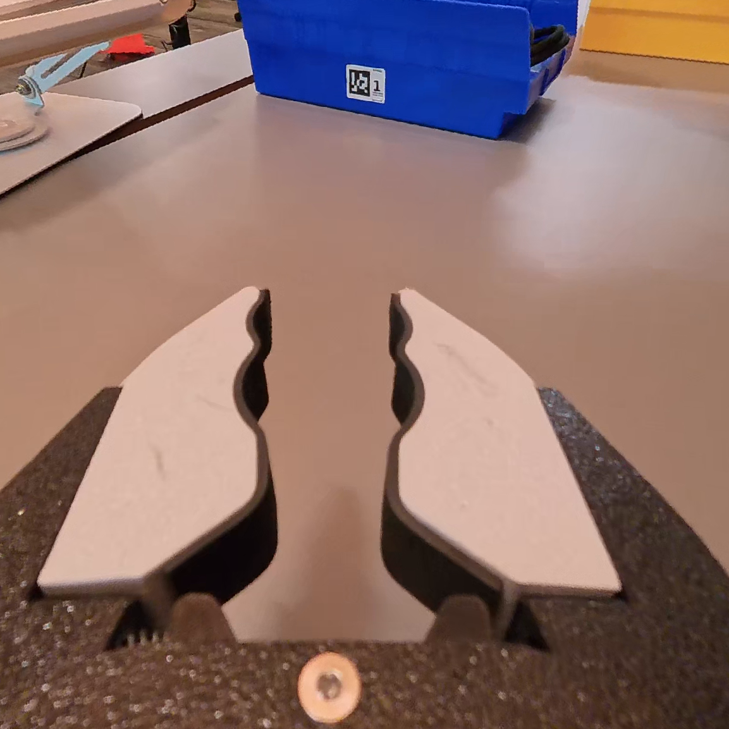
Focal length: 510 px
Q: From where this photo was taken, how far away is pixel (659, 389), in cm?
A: approx. 24.9 cm
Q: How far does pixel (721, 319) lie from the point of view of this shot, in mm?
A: approx. 288 mm
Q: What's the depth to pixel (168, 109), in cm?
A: approx. 48.9 cm
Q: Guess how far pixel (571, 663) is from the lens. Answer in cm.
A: approx. 5.8 cm
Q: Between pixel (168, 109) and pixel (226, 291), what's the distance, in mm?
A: approx. 321 mm
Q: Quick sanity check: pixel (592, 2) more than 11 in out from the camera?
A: yes
